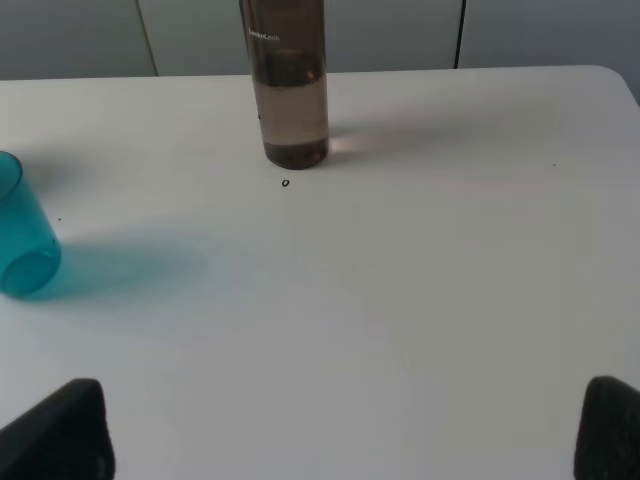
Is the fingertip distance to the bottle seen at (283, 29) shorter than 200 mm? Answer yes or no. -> no
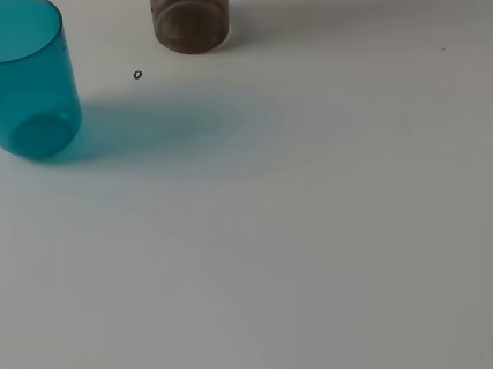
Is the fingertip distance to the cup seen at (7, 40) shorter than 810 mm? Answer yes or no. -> yes
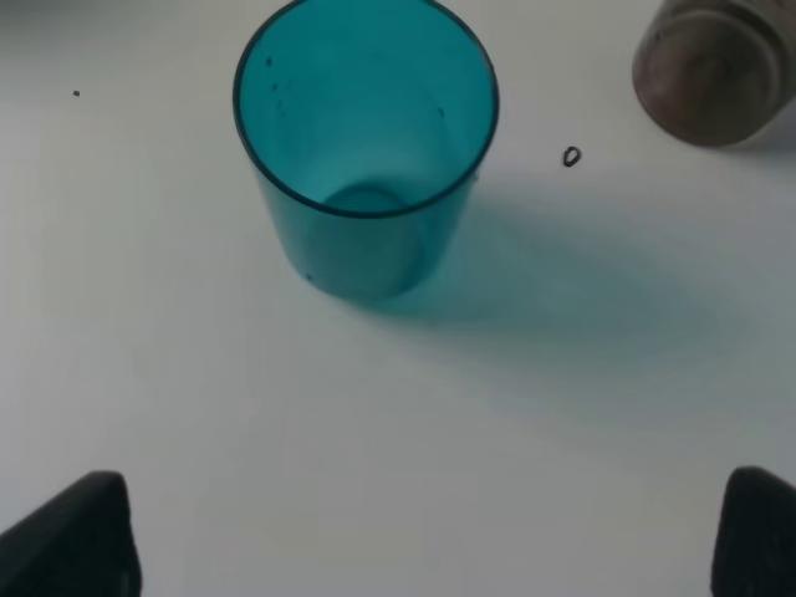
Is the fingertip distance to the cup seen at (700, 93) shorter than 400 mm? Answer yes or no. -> yes
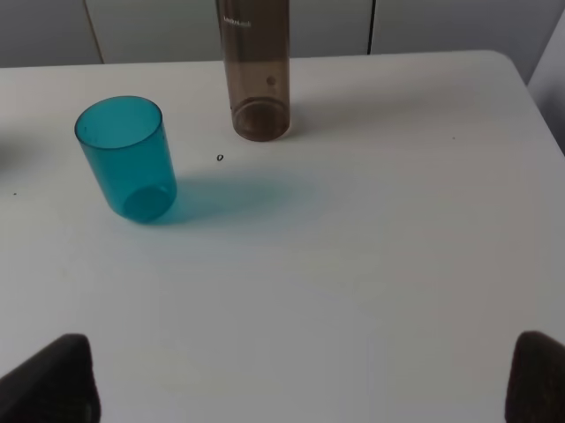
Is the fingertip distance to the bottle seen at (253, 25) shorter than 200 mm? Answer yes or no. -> no
